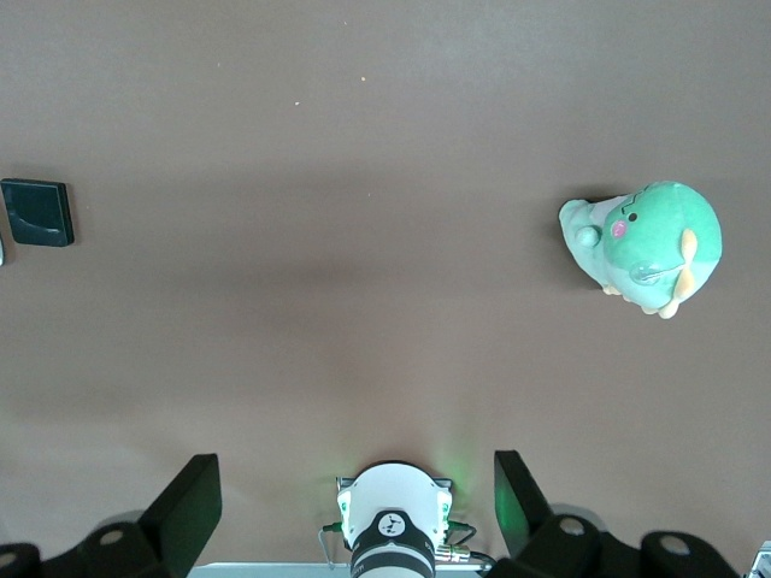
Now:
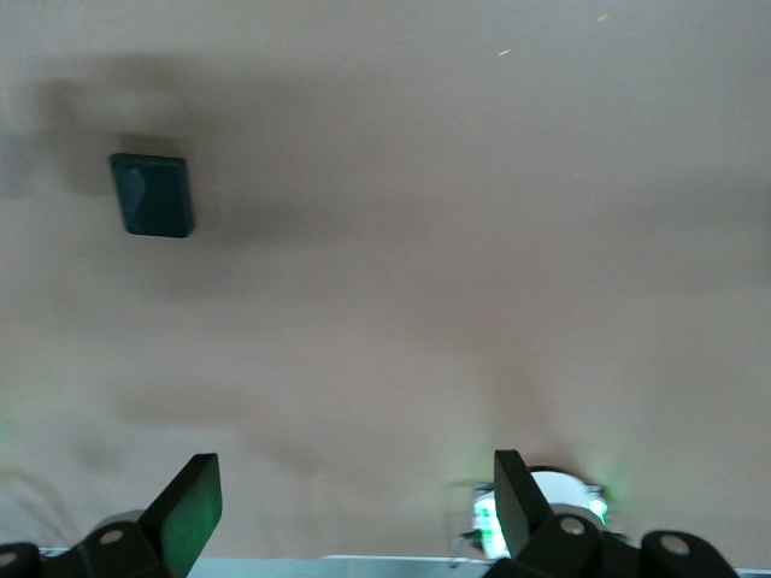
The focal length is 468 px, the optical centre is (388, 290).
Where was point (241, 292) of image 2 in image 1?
[115, 295]
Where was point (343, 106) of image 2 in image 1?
[183, 143]
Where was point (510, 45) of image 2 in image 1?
[299, 97]
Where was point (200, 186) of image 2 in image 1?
[77, 205]
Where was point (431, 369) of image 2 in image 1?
[281, 364]
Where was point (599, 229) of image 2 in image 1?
[395, 238]
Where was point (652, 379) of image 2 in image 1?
[469, 372]
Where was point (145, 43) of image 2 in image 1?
[29, 95]
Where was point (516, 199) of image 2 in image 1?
[325, 214]
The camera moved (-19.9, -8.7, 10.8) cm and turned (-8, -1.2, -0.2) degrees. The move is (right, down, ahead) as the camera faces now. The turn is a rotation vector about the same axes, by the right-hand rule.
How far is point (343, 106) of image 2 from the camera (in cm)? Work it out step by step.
Same point in image 1: (183, 143)
Lens distortion: small
Corrected for the turn = (183, 143) rotated by (8, 1.2, 0.2) degrees = (184, 68)
Shift in x = 184 − 343 = -159 px
Pixels from centre = 184 − 388 = -204 px
Depth = (focal length × move right − pixels from centre × move ahead) / shift = (468 × (-19.9) − (-204) × 10.8) / (-159) = (-9313.2 − (-2203.2)) / (-159) = -7110 / (-159) = 44.7 cm
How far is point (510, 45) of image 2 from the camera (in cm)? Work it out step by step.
Same point in image 1: (299, 97)
Lens distortion: small
Corrected for the turn = (299, 97) rotated by (8, 1.2, 0.2) degrees = (304, 16)
Shift in x = 304 − 510 = -206 px
Pixels from centre = 304 − 388 = -84 px
Depth = (focal length × move right − pixels from centre × move ahead) / shift = (468 × (-19.9) − (-84) × 10.8) / (-206) = (-9313.2 − (-907.2)) / (-206) = -8406 / (-206) = 40.8 cm
